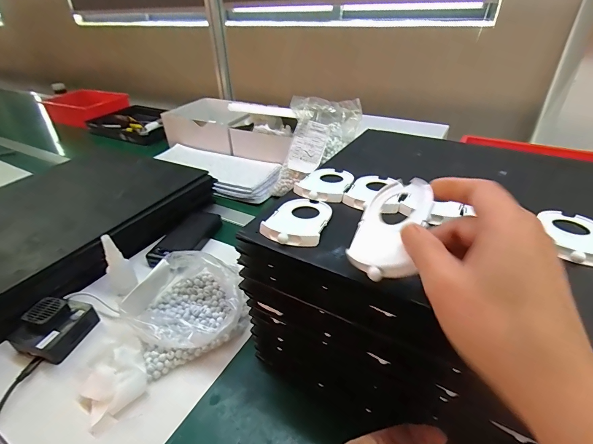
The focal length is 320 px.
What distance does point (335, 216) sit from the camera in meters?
0.334

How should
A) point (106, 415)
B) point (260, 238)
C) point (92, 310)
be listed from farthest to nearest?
point (92, 310), point (106, 415), point (260, 238)

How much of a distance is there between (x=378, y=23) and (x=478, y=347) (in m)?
1.759

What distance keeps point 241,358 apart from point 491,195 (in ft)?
1.177

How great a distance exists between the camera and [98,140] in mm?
1060

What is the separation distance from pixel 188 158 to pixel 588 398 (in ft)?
2.951

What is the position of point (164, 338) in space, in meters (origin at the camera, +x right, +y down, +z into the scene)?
(-0.167, 0.148, 0.408)

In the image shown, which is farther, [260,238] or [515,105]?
[515,105]

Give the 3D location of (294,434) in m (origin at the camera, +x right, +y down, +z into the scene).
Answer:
(-0.003, 0.230, 0.350)

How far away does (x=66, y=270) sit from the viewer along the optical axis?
0.488m

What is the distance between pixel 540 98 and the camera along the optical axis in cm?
137.2

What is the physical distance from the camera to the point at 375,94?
77.73 inches

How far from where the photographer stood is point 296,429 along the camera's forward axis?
355 millimetres

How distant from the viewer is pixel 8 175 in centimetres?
93.6

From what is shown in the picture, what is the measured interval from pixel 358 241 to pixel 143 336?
1.065 ft

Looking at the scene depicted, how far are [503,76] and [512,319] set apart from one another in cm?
166.3

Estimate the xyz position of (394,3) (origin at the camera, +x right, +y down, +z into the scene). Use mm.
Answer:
(476, -1067, 1576)

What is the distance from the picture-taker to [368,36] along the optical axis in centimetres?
176.7

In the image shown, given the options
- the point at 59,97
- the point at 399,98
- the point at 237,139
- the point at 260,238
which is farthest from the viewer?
the point at 399,98

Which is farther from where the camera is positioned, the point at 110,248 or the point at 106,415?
the point at 110,248

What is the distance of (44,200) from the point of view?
0.647m

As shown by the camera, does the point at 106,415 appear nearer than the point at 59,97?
Yes

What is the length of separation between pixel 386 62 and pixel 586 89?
3.732 ft
